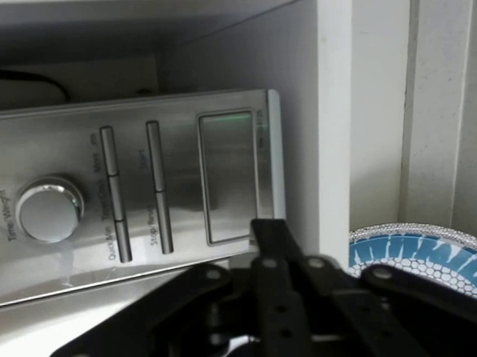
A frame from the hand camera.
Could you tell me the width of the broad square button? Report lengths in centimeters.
3.0

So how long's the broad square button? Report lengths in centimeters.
6.6

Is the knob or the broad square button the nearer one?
knob

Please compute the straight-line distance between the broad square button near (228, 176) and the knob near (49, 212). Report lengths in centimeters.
8.9

